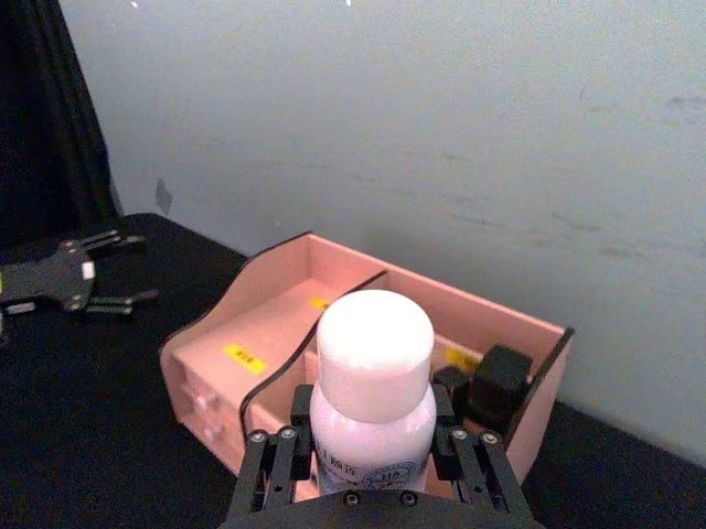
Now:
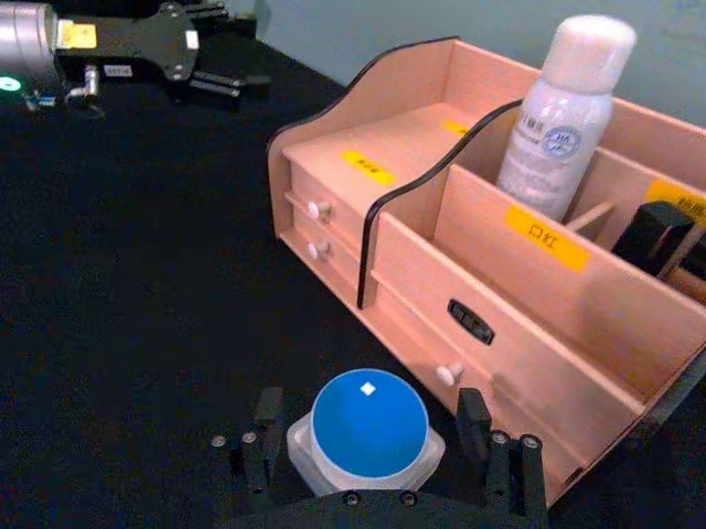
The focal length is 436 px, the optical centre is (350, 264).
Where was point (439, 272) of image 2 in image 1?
hidden
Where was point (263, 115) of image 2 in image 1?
[167, 295]
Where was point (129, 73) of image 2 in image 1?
[31, 307]
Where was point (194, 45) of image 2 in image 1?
[90, 275]
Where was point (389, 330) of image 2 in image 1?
hidden
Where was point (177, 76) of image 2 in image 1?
[74, 306]
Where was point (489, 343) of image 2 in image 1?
hidden
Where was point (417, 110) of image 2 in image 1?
[289, 291]
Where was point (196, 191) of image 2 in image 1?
[103, 387]
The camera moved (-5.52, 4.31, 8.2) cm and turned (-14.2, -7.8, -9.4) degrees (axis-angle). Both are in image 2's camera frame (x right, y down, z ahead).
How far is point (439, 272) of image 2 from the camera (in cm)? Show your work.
In image 1: hidden, so can't triangulate
Depth ≈ 23.3 cm
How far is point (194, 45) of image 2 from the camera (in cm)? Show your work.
In image 1: (90, 275)
Lens distortion: small
With the camera's turn undone = (90, 275) rotated by (14.2, 7.8, 9.4) degrees = (168, 132)
Disparity in y = 132 - 45 = 87 px
Pixels from centre = 132 - 264 = -132 px
Depth = (focal length × move down - pixels from centre × move ahead) / disparity = (436 × 4.31 - (-132) × 8.2) / 87 = (1879.16 - (-1082.4)) / 87 = 2961.56 / 87 = 34.0 cm
